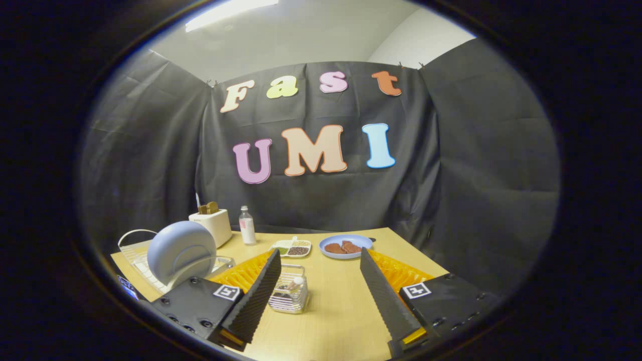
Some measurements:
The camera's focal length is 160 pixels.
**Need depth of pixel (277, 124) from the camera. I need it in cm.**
92.7 cm, roughly.

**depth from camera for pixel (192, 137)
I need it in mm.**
Depth: 873 mm.

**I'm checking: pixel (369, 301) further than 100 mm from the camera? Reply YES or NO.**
YES

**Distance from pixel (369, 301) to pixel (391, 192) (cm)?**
Looks like 68.8 cm.

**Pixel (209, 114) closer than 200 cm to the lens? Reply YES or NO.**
YES

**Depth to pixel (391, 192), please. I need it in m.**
Around 0.839 m.

